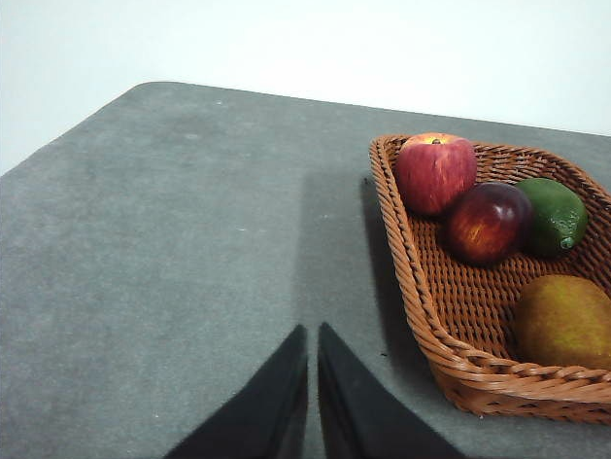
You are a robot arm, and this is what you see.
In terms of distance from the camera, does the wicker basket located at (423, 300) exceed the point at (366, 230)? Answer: no
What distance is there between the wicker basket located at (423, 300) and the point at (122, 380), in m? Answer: 0.163 m
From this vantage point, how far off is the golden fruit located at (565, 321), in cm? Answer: 23.5 cm
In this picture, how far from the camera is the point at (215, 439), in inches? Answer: 2.9 in
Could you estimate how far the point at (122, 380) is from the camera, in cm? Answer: 23.6 cm
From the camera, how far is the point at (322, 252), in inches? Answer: 13.9 in
